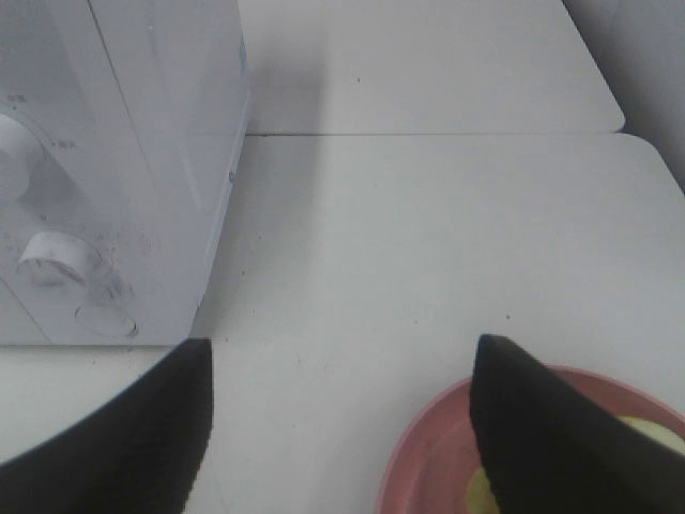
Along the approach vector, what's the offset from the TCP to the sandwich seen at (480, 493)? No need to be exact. 12 cm.
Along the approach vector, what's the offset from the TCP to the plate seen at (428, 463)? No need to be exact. 14 cm.
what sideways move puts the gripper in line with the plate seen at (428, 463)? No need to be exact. Right 5 cm.
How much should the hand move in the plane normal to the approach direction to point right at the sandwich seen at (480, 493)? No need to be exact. Right 8 cm / down 17 cm.
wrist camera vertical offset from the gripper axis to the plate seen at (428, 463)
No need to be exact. Down 16 cm.
